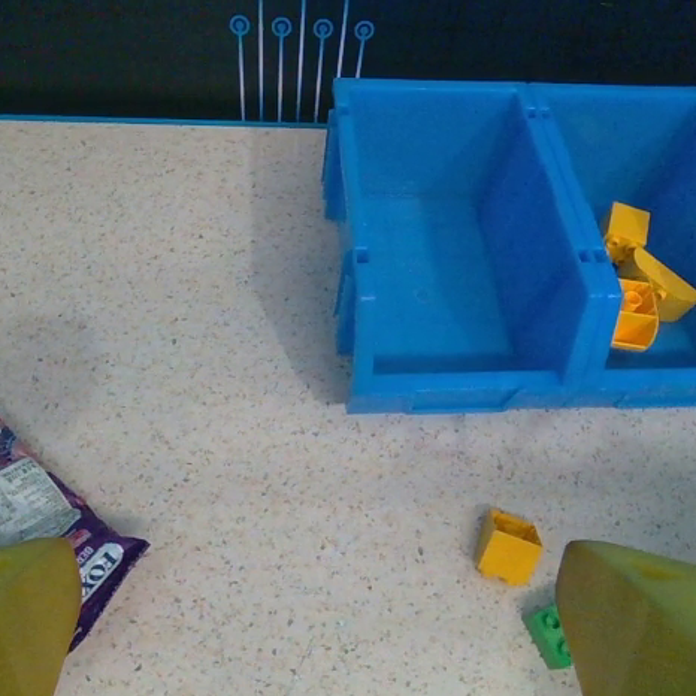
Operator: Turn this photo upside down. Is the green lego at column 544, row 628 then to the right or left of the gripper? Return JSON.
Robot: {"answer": "left"}
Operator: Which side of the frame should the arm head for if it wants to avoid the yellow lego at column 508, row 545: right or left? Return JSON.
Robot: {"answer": "left"}
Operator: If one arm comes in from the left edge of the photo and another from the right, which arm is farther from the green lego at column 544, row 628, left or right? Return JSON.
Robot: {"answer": "left"}
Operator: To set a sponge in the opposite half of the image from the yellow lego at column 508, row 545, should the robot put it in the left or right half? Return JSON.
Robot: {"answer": "left"}
